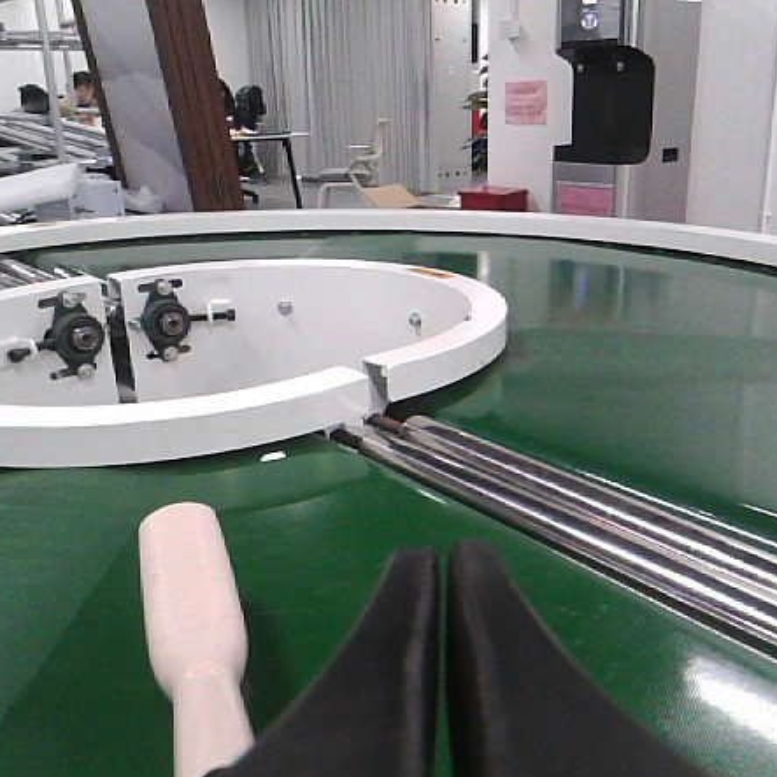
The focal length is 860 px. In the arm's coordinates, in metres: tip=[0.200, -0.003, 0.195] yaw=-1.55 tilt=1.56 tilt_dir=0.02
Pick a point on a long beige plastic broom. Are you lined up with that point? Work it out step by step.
Long beige plastic broom: pixel (192, 586)
Where the gripper would land if lowered vertically: (436, 608)
Error right in the image ≈ -0.103 m
Error up in the image ≈ 0.213 m
Image right, in the arm's axes = (cos(yaw), sin(yaw)) = (cos(-1.55), sin(-1.55)) = (0.021, -1.000)
Image up, in the arm's axes = (-sin(yaw), cos(yaw)) = (1.000, 0.021)
Move = error right · image right + error up · image up = -0.103 · (0.021, -1.000) + 0.213 · (1.000, 0.021) = (0.211, 0.107) m
Goal = tip + move = (0.200, -0.003) + (0.211, 0.107) = (0.411, 0.104) m
Length of the move = √(0.211² + 0.107²) = 0.237 m
Lined up (within 0.02 m)? 0.237 ≥ 0.02, so no
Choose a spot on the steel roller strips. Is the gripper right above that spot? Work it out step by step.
Steel roller strips: pixel (663, 544)
Where the gripper would land if lowered vertically: (436, 608)
Error right in the image ≈ 0.137 m
Error up in the image ≈ 0.338 m
Image right, in the arm's axes = (cos(yaw), sin(yaw)) = (cos(-1.55), sin(-1.55)) = (0.021, -1.000)
Image up, in the arm's axes = (-sin(yaw), cos(yaw)) = (1.000, 0.021)
Move = error right · image right + error up · image up = 0.137 · (0.021, -1.000) + 0.338 · (1.000, 0.021) = (0.341, -0.130) m
Goal = tip + move = (0.200, -0.003) + (0.341, -0.130) = (0.541, -0.133) m
Length of the move = √(0.341² + (-0.130)²) = 0.365 m
Lined up (within 0.02 m)? 0.365 ≥ 0.02, so no
